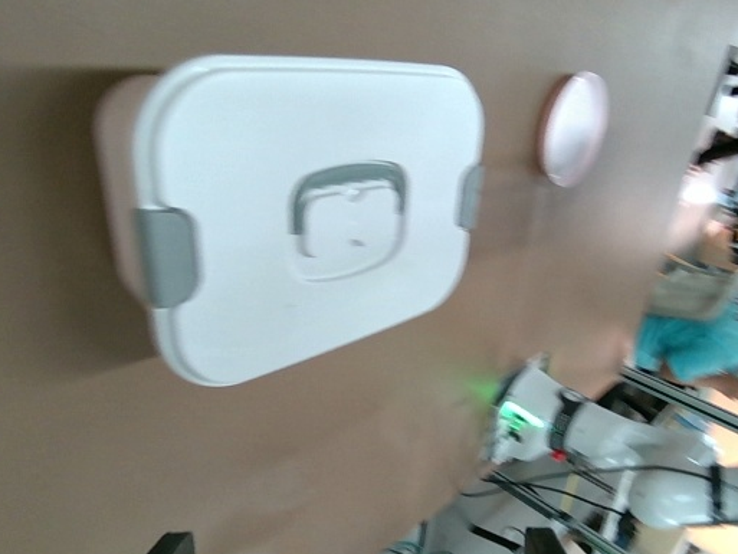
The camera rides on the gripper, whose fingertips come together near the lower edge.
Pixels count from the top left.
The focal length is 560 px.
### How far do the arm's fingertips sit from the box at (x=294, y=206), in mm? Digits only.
297

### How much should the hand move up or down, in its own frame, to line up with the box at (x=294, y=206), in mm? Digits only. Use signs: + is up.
130

